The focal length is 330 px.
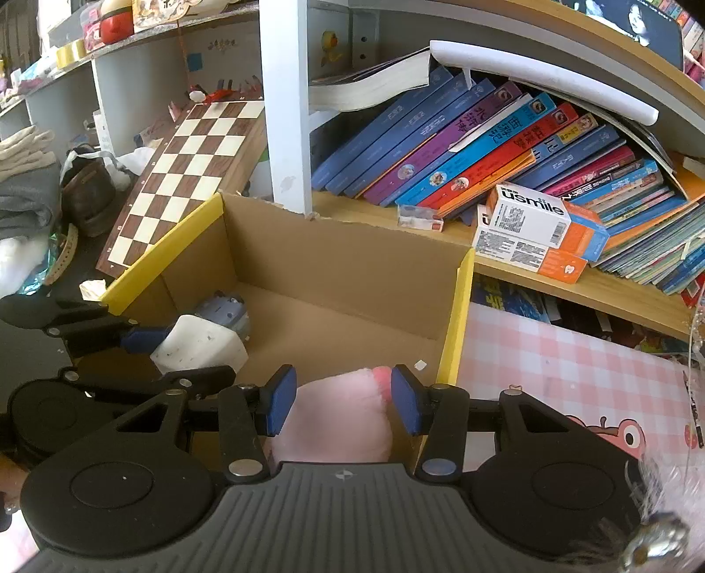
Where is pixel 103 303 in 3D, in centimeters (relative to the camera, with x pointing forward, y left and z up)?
(18.0, 16.1, -0.7)

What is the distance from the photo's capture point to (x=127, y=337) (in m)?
0.170

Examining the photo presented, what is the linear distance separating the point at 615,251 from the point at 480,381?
10.74 inches

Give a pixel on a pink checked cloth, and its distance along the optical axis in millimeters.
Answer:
(573, 374), 287 millimeters

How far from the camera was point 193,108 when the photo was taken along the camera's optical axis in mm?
383

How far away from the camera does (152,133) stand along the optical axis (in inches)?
20.30

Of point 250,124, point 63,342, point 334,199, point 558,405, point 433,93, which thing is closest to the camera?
point 63,342

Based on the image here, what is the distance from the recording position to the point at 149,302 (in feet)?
0.782

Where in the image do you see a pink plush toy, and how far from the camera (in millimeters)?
(339, 418), 160 millimeters

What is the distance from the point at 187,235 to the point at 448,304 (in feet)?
0.776

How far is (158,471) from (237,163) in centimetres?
35.2

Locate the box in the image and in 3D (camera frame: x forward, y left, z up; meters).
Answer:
[344,273], at (0.300, -0.003, 0.018)

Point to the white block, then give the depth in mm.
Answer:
[198, 346], 192 mm

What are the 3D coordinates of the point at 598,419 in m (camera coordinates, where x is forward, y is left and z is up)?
(0.246, -0.267, -0.131)

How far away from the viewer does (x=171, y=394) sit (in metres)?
0.084

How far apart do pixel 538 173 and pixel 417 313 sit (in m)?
0.224

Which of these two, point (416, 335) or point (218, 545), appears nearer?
point (218, 545)

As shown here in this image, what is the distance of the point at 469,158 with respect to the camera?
1.094 feet

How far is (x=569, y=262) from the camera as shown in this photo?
31.0cm

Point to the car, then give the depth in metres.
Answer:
(223,308), 0.279 metres

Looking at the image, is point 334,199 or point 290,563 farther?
point 334,199

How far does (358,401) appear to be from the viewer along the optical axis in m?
0.166
